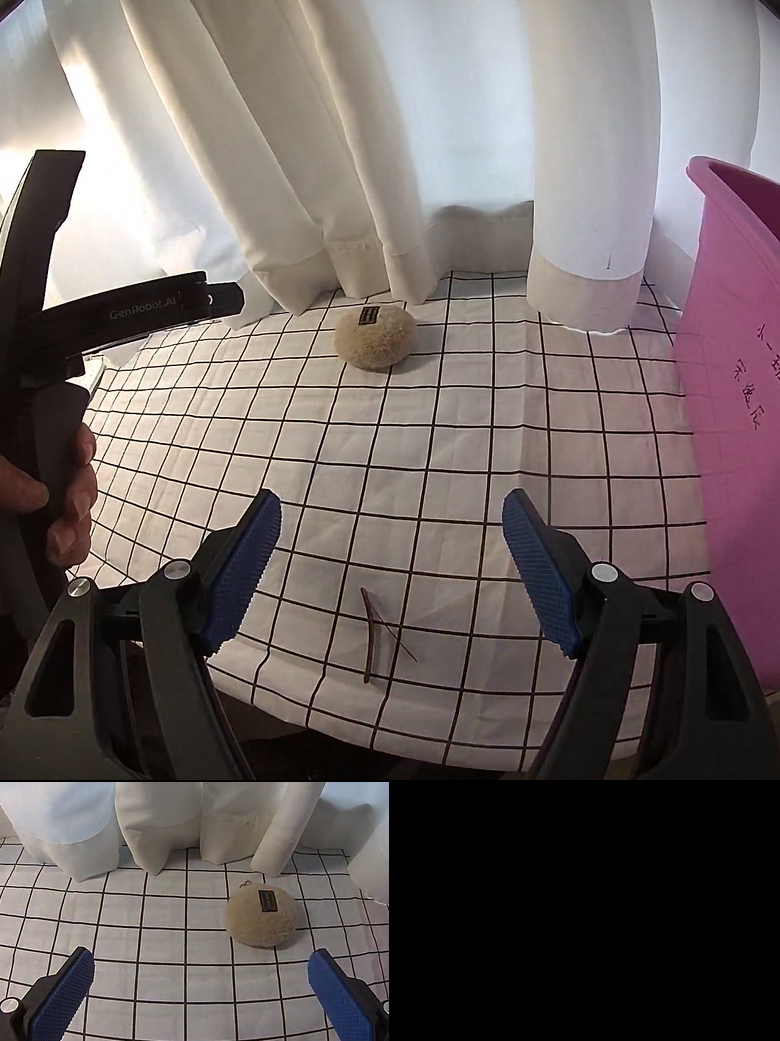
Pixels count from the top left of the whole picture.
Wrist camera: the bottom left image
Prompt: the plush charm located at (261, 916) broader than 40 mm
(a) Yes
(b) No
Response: a

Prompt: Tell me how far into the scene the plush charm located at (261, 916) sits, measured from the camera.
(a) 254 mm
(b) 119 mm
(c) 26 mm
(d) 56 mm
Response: a

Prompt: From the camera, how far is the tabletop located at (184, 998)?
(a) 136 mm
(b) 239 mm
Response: b

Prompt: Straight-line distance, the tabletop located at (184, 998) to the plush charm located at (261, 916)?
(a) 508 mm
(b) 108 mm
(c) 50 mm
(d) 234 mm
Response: b

